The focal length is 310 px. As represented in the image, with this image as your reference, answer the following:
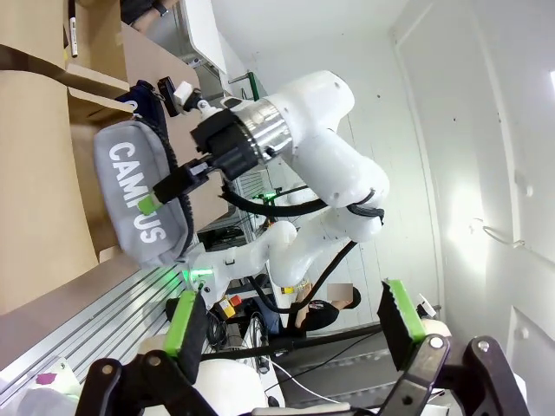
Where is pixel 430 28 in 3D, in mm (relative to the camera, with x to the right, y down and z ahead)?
(1292, -1558, 2111)

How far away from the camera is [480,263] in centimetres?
238.9

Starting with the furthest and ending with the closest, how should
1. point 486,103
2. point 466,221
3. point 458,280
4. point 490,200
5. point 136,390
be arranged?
1. point 458,280
2. point 466,221
3. point 490,200
4. point 486,103
5. point 136,390

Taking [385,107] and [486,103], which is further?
[385,107]

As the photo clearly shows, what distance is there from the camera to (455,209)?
2721 mm

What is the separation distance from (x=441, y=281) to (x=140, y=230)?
3858 millimetres

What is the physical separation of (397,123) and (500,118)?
1.606 meters

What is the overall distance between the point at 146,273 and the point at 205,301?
0.317 m

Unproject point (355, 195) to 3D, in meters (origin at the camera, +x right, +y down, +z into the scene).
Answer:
(0.123, -0.027, 0.483)

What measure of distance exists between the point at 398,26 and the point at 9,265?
137.37 inches

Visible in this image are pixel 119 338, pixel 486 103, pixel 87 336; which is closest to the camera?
pixel 87 336

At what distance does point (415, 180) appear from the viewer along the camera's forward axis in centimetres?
326.7

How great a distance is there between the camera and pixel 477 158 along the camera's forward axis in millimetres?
2104

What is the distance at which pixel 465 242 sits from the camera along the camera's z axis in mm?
2643

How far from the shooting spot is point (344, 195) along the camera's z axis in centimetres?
47.9

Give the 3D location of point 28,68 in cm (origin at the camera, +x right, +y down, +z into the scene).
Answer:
(-32.2, -18.6, 28.2)

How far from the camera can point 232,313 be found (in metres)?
1.158

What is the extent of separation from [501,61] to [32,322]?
2.293 metres

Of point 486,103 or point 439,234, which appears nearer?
point 486,103

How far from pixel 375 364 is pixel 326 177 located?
3.274 metres

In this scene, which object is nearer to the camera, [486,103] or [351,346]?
[486,103]

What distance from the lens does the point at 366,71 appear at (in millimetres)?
3085

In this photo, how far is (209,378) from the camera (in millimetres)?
312
